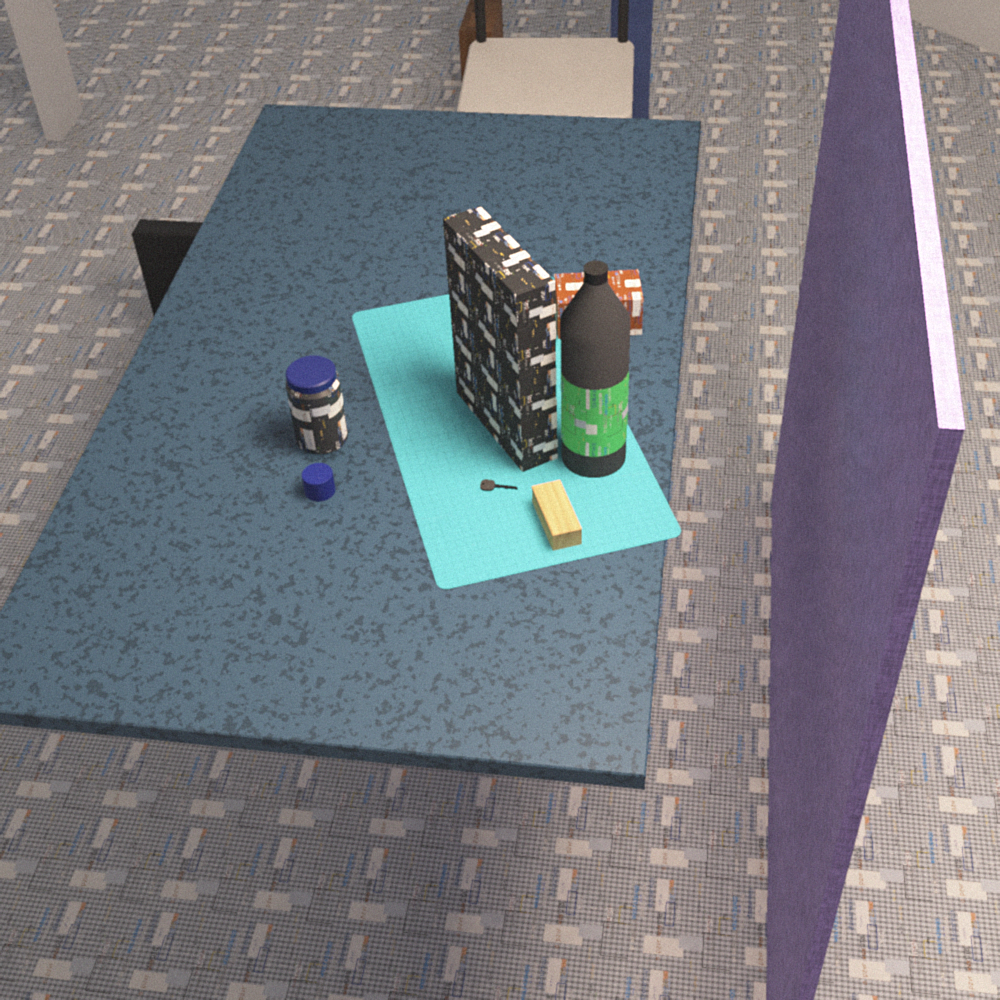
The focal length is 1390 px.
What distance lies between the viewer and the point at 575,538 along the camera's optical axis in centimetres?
176.5

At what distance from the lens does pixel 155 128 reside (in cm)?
439.4

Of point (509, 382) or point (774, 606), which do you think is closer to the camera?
point (509, 382)

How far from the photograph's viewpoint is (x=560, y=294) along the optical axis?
6.708 ft

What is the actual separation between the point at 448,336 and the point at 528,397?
1.128ft

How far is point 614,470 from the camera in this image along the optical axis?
186.5 cm

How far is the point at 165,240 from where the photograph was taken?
3326 millimetres

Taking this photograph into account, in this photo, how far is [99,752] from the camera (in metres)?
2.705

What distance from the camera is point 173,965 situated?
2.384 meters

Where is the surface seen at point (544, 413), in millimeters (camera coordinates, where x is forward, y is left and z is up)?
(1823, -58, 114)

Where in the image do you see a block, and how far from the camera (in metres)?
(556, 515), 1.773 metres

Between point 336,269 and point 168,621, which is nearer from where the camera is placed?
point 168,621

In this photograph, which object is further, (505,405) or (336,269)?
(336,269)

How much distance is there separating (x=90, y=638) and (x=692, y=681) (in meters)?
1.402

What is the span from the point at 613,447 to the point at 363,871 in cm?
106.9

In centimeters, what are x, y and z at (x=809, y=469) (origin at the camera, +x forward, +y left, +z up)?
(223.5, -49.8, 4.9)

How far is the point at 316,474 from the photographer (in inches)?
72.49

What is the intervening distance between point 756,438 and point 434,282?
1300 millimetres

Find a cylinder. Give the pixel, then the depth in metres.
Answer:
(318, 482), 1.830 metres
